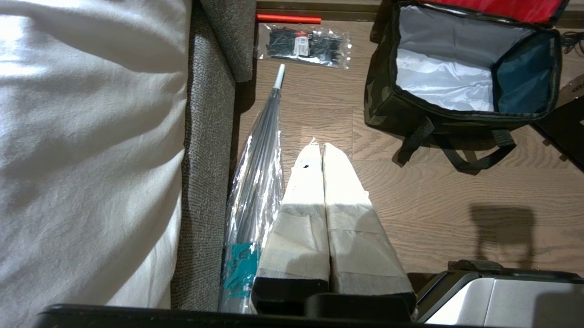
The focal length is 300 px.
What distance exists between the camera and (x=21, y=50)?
0.15 metres

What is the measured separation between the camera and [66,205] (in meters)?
0.17

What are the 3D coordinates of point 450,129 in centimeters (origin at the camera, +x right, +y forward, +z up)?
(32.1, 59.1, 8.4)

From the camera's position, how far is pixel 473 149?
680 mm

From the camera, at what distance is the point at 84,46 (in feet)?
0.61

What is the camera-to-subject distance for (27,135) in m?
0.15

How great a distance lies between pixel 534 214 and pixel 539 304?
0.36 meters

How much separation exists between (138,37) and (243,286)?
1.474ft

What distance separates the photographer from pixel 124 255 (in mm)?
226

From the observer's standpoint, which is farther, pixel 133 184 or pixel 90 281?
pixel 133 184

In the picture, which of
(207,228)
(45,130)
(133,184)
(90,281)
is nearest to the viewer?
(45,130)

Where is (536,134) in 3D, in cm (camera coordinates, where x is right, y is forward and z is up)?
(57.6, 68.3, 8.7)

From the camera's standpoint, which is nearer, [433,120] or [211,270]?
[211,270]

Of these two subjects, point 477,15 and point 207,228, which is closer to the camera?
point 207,228

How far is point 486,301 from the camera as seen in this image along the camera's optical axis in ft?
1.23

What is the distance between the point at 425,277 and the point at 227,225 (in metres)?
0.43

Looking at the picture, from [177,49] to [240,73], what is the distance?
0.25m

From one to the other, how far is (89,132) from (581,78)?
0.95m

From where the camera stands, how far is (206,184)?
1.381ft

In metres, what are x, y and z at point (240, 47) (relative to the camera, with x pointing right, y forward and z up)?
(-0.084, 0.493, 0.207)

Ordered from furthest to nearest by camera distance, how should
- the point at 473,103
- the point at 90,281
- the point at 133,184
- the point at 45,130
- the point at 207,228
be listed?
the point at 473,103
the point at 207,228
the point at 133,184
the point at 90,281
the point at 45,130

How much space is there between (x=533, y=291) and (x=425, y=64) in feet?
1.77

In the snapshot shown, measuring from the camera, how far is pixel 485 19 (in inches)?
22.68
